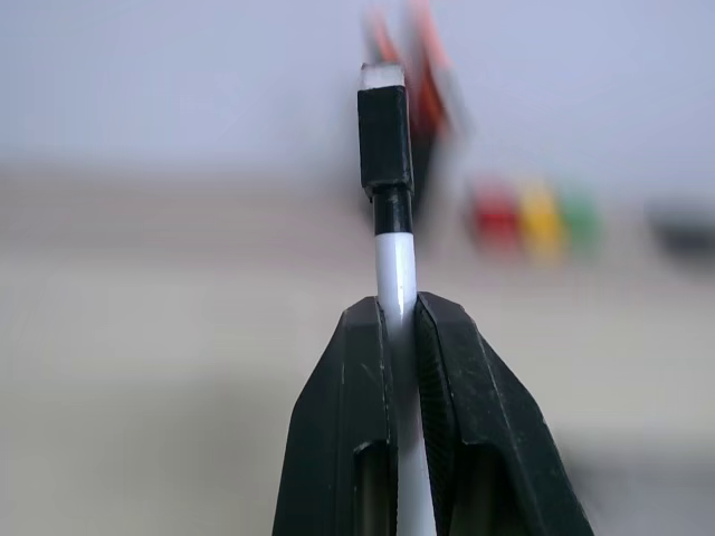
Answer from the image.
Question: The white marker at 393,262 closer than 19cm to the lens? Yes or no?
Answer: yes

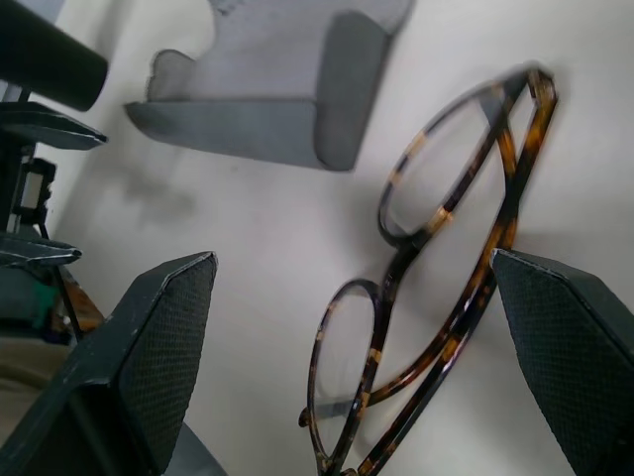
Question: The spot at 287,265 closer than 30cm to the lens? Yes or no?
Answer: yes

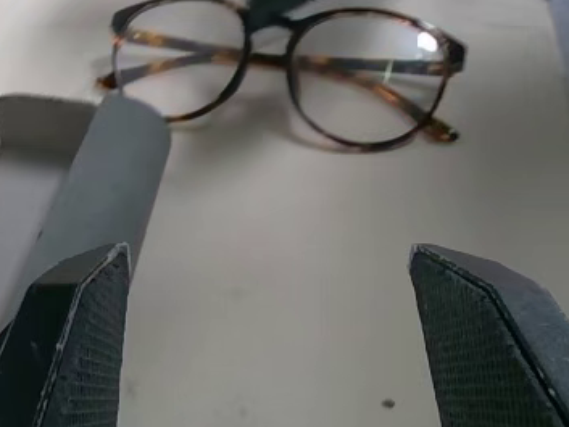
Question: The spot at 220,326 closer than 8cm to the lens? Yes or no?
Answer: no

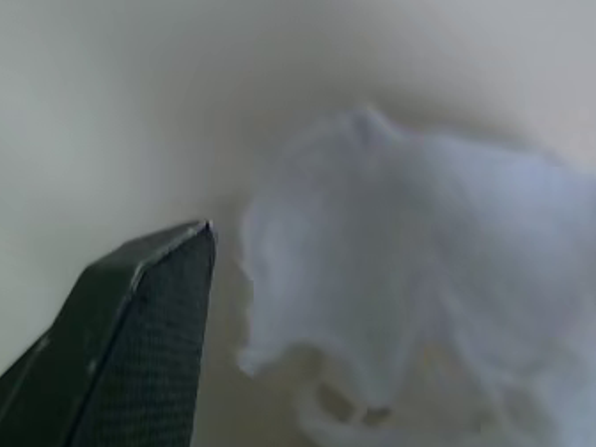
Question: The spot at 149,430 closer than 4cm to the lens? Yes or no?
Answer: no

